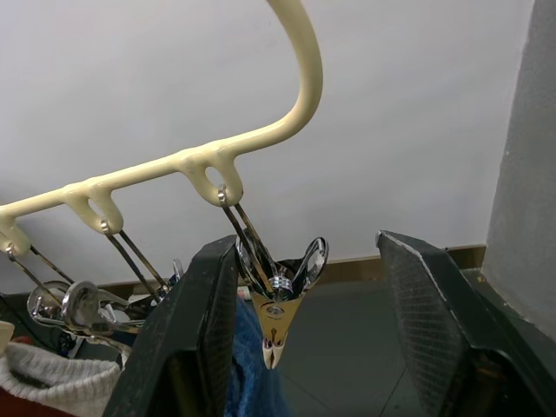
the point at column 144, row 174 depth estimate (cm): 13
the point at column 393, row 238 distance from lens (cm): 10
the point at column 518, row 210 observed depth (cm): 82
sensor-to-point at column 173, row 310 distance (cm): 7
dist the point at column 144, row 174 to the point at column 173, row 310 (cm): 8
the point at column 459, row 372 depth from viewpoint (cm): 6
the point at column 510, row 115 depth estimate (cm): 77
